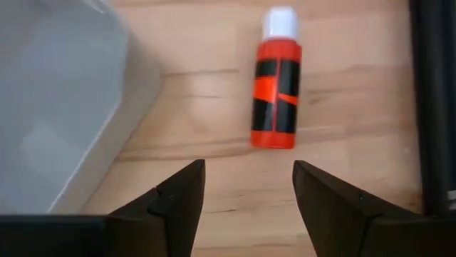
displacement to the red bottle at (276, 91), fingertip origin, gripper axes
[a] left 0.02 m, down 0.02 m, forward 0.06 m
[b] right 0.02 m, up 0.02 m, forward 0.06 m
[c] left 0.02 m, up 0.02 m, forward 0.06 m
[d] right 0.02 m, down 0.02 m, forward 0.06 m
b
